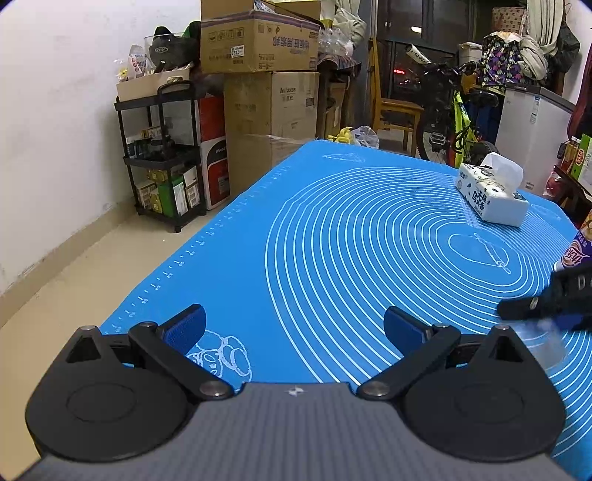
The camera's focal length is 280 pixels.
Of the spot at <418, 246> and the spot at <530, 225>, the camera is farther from the spot at <530, 225>.
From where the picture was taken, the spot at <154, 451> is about 3.6 centimetres away.
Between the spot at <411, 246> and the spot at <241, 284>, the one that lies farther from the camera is the spot at <411, 246>.
